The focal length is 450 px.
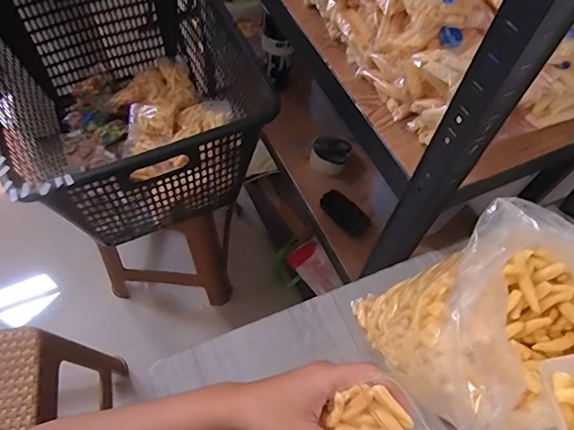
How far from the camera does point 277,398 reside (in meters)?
0.332

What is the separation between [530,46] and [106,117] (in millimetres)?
934

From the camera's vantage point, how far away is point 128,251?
3.884 ft

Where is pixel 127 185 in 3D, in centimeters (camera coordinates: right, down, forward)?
(-25.4, -4.6, 69.6)

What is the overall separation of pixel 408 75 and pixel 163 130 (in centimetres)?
54.1

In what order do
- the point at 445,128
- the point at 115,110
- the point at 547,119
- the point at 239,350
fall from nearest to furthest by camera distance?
the point at 445,128, the point at 239,350, the point at 547,119, the point at 115,110

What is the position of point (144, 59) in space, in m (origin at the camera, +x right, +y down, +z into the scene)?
(-0.365, -0.397, 1.136)

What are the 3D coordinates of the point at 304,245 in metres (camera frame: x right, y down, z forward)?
(0.049, 0.088, 1.310)

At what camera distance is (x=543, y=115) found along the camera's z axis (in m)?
0.611

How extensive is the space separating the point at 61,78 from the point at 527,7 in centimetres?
103.5

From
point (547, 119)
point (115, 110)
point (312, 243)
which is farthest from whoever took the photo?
point (312, 243)

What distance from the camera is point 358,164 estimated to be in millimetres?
1013

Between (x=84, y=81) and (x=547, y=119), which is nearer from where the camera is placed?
(x=547, y=119)

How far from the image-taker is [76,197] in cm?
65.7

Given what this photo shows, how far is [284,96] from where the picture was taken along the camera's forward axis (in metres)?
1.152

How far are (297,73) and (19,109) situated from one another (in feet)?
2.071

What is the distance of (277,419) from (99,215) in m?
0.544

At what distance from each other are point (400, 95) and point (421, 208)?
15.0 cm

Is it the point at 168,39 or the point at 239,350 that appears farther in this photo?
the point at 168,39

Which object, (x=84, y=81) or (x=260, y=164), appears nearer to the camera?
(x=84, y=81)

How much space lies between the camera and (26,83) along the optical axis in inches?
37.90

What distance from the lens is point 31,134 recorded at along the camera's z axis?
832mm

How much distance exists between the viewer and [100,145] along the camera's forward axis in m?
0.990
